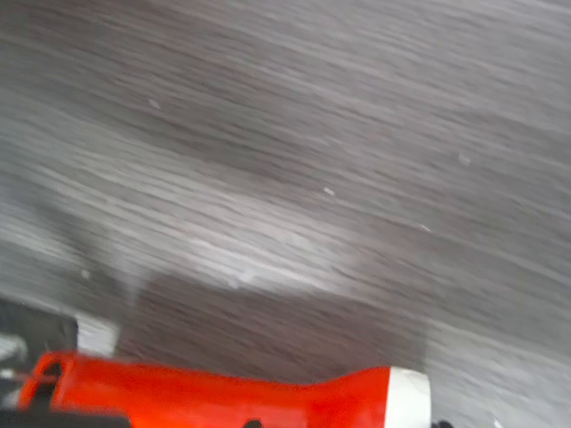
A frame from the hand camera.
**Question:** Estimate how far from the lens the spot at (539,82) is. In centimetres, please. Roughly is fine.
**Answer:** 11 centimetres

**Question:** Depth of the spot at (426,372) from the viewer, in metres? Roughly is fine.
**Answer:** 0.12 metres

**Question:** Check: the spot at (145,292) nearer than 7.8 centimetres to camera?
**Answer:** no

